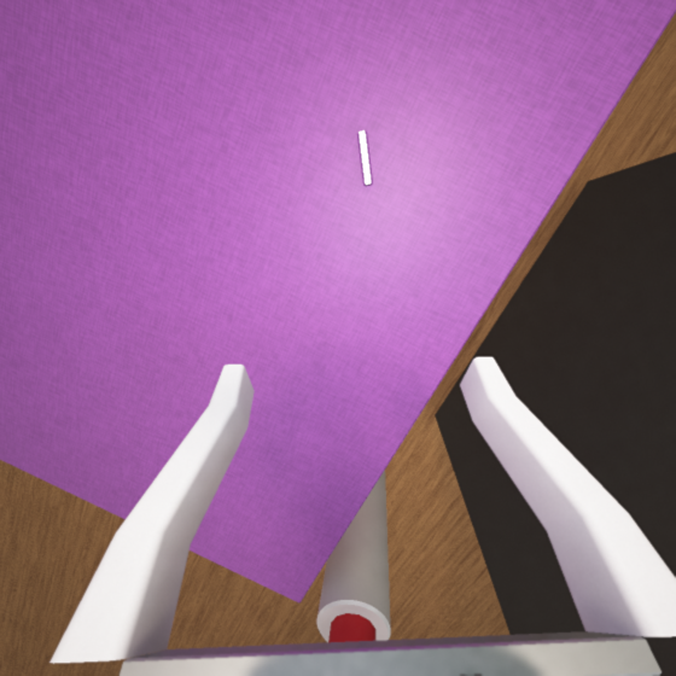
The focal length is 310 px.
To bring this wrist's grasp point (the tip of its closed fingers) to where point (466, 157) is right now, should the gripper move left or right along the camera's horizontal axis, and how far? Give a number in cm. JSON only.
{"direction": "right", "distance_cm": 9.3}

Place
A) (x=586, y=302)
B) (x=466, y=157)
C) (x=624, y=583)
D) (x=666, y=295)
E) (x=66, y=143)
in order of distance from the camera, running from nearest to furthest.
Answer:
1. (x=624, y=583)
2. (x=466, y=157)
3. (x=66, y=143)
4. (x=666, y=295)
5. (x=586, y=302)

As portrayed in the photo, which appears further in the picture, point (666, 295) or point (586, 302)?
point (586, 302)

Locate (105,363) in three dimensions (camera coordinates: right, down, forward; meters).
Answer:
(-0.254, 0.028, 0.339)

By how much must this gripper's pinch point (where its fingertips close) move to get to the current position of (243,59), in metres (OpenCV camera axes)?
(-0.084, -0.237, 0.116)

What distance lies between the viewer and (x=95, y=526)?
1.57 metres

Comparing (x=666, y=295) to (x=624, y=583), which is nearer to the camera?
(x=624, y=583)

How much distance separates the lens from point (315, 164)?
0.26m

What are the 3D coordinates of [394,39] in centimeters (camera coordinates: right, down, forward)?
(4.2, -22.2, 23.0)

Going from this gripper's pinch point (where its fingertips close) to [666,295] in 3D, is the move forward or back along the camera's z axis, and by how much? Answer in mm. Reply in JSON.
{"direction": "forward", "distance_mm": 389}

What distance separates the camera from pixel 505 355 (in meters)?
0.90

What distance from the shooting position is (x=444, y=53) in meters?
0.23

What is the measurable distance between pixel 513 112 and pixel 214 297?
0.29 m

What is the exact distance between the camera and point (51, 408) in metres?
0.36

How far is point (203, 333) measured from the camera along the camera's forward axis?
314mm

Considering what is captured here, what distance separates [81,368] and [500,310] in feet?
3.60

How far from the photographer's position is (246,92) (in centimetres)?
25.1

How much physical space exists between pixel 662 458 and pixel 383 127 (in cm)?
54.8

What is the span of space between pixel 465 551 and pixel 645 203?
138.1cm

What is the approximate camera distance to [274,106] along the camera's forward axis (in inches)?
9.91

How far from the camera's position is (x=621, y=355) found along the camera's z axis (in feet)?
1.80

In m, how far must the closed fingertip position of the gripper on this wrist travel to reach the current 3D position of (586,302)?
0.79

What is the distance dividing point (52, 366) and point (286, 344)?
0.903 ft

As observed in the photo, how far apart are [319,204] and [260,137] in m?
0.07

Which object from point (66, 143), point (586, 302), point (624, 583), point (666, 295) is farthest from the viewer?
point (586, 302)

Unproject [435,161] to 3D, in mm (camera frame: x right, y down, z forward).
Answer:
(78, -142, 248)

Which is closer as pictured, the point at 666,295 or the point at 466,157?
the point at 466,157
